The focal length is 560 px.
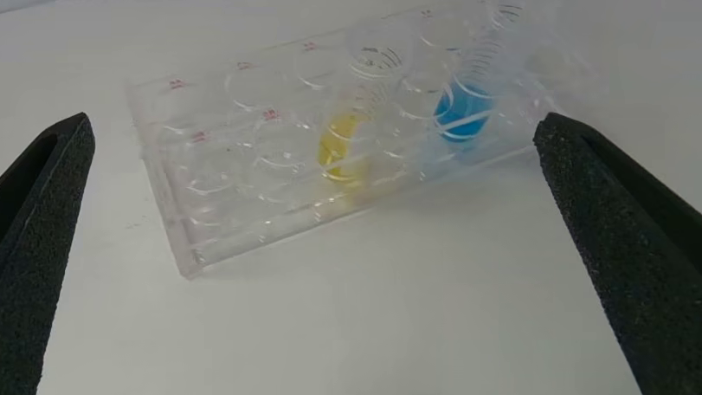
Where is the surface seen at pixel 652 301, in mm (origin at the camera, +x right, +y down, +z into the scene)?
(44, 15, 90)

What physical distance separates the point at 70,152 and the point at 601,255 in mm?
97

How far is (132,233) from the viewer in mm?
304

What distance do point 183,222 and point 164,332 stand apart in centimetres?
6.0

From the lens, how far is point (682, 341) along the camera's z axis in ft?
0.274

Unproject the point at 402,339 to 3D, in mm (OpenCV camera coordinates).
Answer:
(25, 70, 294)

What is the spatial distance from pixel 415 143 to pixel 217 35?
6.65 inches

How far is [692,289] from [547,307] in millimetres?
241

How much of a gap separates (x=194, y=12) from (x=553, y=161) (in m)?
0.345

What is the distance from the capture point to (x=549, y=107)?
38.5 cm

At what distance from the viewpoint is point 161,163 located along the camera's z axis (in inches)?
12.53

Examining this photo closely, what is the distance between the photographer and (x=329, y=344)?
287mm

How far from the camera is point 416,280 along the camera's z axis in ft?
1.020

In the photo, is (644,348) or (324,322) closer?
(644,348)

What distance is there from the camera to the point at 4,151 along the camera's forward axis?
1.054 feet

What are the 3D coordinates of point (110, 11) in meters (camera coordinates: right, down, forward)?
(-0.180, -0.139, 0.389)

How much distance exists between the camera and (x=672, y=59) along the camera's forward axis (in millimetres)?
421

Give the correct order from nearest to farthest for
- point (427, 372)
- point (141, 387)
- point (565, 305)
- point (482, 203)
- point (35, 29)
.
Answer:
point (141, 387), point (427, 372), point (565, 305), point (482, 203), point (35, 29)

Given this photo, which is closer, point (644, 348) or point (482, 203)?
point (644, 348)

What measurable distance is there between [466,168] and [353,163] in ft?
0.262

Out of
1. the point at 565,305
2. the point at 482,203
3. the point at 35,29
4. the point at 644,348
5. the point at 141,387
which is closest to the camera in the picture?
the point at 644,348

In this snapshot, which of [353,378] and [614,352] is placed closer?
[353,378]

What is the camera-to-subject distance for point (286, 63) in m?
0.352
